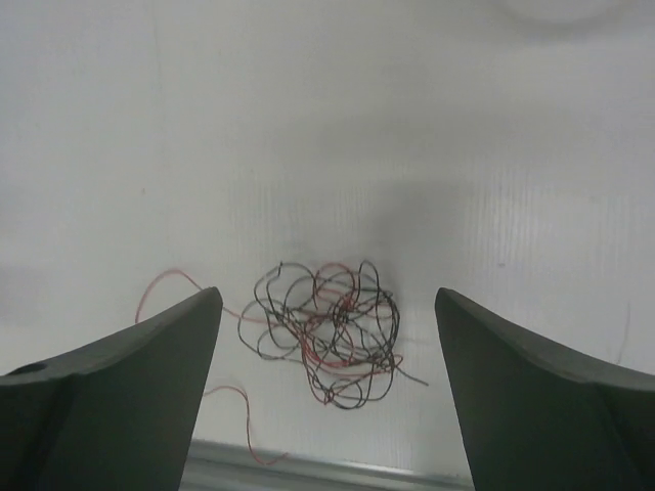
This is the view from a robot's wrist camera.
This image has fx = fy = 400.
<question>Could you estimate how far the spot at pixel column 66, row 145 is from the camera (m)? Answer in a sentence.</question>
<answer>The distance between the lens and the spot at pixel column 66, row 145 is 0.397 m.</answer>
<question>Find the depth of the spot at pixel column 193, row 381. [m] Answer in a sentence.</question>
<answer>In this image, the depth of the spot at pixel column 193, row 381 is roughly 0.118 m.</answer>
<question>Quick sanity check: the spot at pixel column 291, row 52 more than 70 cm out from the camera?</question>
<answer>no</answer>
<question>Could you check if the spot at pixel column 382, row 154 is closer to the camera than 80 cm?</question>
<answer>yes</answer>
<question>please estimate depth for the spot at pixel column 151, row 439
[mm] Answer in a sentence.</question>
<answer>Along the camera's viewing axis, the spot at pixel column 151, row 439 is 91 mm out.</answer>
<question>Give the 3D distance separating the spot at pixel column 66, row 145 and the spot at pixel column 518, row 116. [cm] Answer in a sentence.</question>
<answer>The real-world distance between the spot at pixel column 66, row 145 and the spot at pixel column 518, row 116 is approximately 42.1 cm.</answer>
